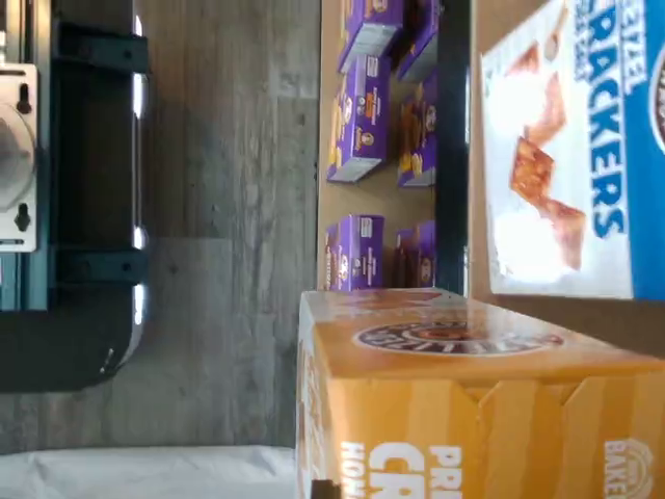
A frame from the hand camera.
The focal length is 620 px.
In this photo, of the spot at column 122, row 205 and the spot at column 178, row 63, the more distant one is the spot at column 178, row 63.
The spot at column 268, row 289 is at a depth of 1.080 m.
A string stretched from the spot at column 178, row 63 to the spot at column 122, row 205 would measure 0.447 m.
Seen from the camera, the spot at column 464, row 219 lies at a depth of 0.388 m.
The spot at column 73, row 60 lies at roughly 0.676 m from the camera.
